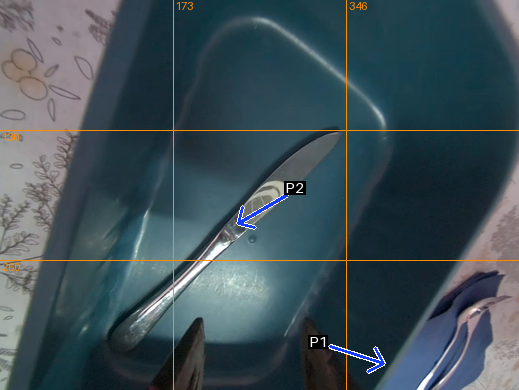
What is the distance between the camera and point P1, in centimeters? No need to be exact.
12 centimetres
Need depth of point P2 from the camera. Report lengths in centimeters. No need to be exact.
14 centimetres
